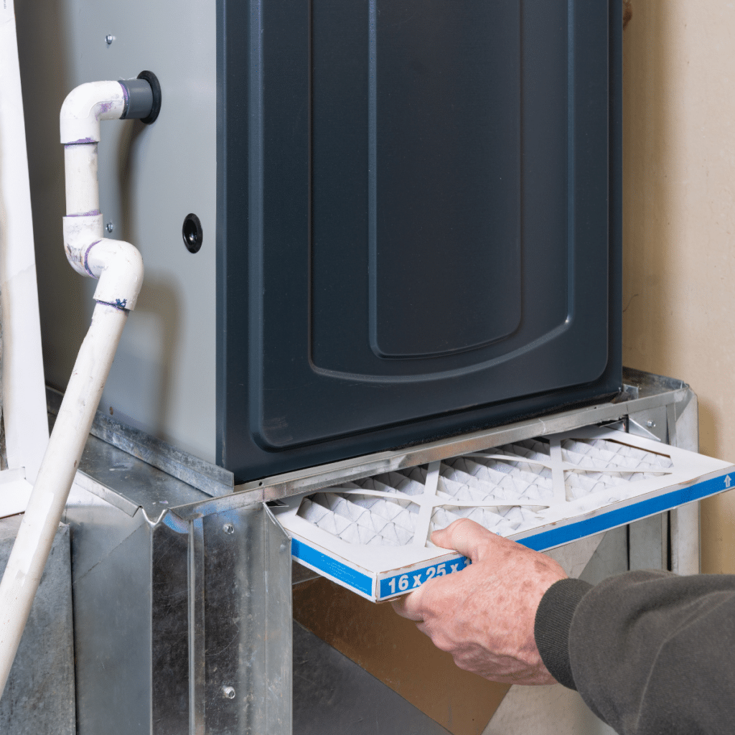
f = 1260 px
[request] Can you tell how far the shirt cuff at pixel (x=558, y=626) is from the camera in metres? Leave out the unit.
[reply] 0.944
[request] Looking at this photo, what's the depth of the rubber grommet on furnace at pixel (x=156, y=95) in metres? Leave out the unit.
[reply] 1.069
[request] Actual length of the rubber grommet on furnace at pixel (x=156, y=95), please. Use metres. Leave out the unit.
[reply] 0.043
